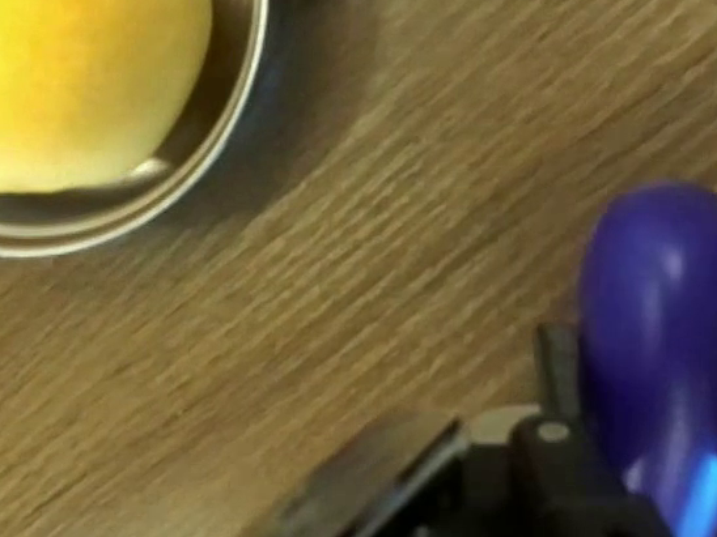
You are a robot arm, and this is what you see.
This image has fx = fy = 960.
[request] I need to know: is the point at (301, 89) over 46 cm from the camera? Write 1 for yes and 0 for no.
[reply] 0
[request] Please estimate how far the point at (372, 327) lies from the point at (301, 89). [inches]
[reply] I'd say 2.0 in.
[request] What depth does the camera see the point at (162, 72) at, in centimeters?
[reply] Roughly 16.4 cm.
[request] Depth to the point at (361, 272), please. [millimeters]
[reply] I'd estimate 204 mm.
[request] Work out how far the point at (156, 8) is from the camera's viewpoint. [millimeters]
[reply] I'd estimate 159 mm.
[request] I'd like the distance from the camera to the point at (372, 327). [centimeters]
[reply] The camera is 20.7 cm from the point at (372, 327).
